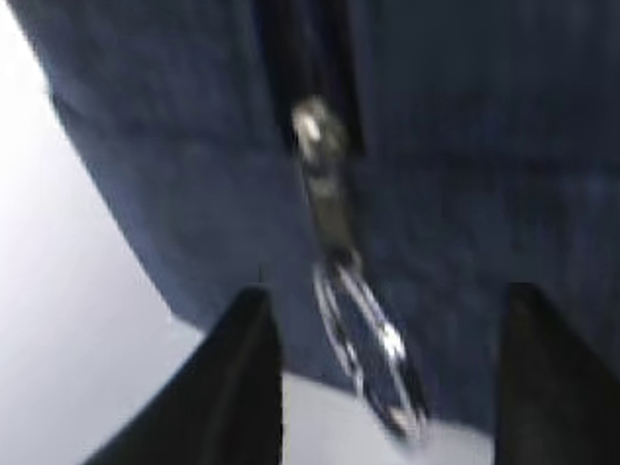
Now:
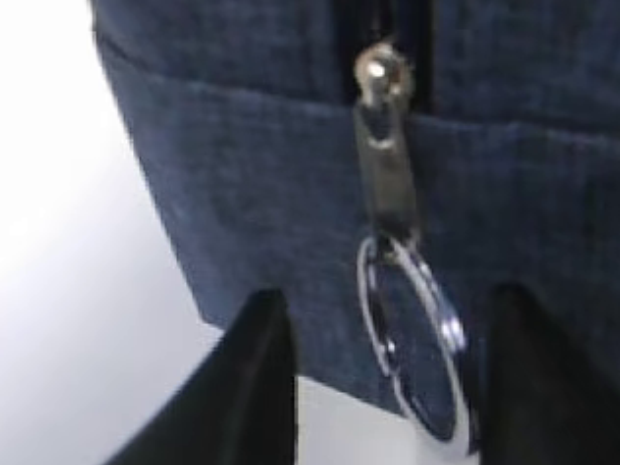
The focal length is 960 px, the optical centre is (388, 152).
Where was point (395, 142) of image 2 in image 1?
[334, 185]
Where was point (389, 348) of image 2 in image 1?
[350, 353]
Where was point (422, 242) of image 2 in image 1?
[364, 265]
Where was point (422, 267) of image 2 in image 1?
[364, 288]
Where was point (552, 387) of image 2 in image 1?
on the gripper
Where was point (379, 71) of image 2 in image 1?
[316, 133]
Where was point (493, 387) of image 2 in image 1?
on the gripper
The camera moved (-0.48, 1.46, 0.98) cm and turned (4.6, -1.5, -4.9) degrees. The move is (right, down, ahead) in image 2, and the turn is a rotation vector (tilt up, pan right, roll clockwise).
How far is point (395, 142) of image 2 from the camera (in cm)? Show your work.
In image 1: (334, 185)
Lens distortion: small
Without the rotation = (334, 185) rotated by (-4.6, 1.5, 4.9) degrees = (353, 259)
Parallax in y = 259 − 142 = 117 px
Pixels from centre = 259 − 152 = 107 px
Depth = (focal length × move down − pixels from centre × move ahead) ÷ parallax = (960 × 1.46 − 107 × 0.98) ÷ 117 = (1401.6 − 104.86) ÷ 117 = 1296.74 ÷ 117 = 11.1 cm
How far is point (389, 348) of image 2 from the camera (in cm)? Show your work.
In image 1: (350, 353)
Lens distortion: small
Without the rotation = (350, 353) rotated by (-4.6, 1.5, 4.9) degrees = (354, 432)
Parallax in y = 432 − 348 = 84 px
Pixels from centre = 432 − 152 = 280 px
Depth = (focal length × move down − pixels from centre × move ahead) ÷ parallax = (960 × 1.46 − 280 × 0.98) ÷ 84 = (1401.6 − 274.4) ÷ 84 = 1127.2 ÷ 84 = 13.4 cm
